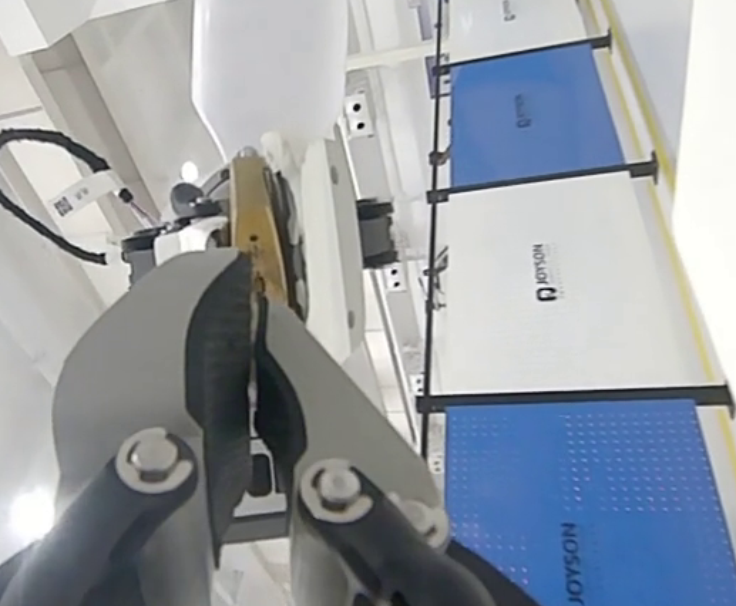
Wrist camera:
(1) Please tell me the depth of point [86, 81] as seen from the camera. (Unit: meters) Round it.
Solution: 5.12
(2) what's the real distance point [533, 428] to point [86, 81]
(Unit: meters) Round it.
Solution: 4.35
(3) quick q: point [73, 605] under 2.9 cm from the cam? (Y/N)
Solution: N
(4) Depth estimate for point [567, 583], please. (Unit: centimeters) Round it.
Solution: 227
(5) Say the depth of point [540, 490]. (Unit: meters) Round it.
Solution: 2.52
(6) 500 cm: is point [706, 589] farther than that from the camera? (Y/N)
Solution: N
